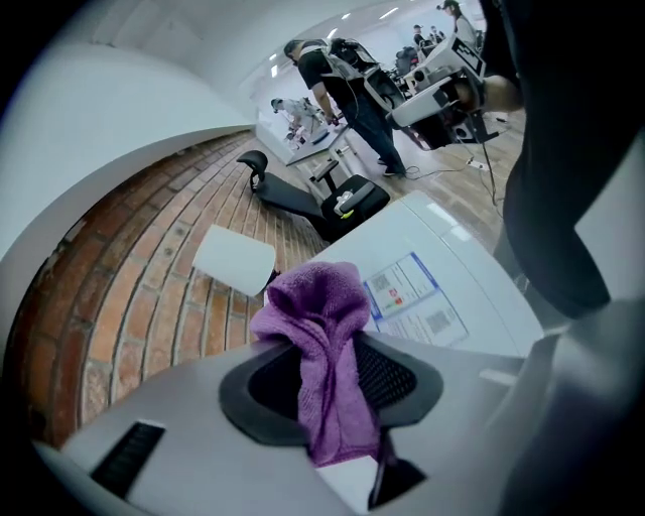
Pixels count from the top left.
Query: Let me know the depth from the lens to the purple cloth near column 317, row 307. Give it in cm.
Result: 9.5
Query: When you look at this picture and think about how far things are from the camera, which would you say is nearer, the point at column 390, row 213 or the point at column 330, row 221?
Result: point at column 390, row 213
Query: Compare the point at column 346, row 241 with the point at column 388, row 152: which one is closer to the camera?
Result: point at column 346, row 241
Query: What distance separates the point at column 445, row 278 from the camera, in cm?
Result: 11.2
